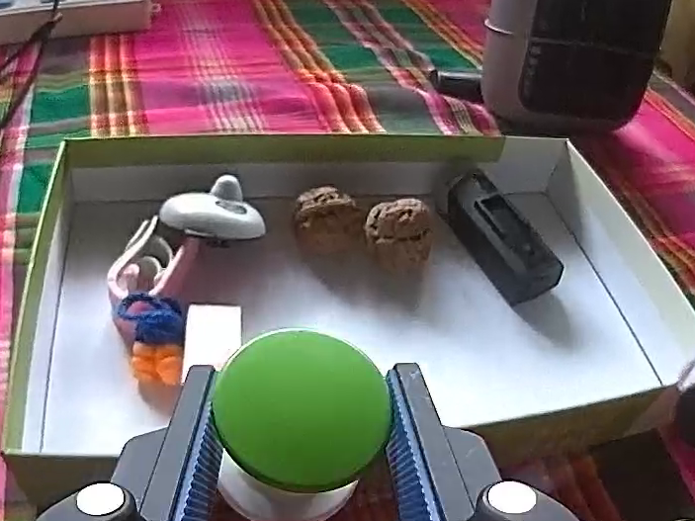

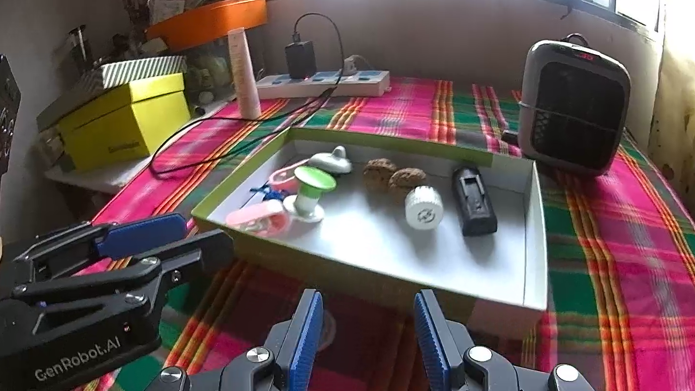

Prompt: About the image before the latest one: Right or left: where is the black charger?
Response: right

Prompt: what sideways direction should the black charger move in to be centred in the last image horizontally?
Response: left

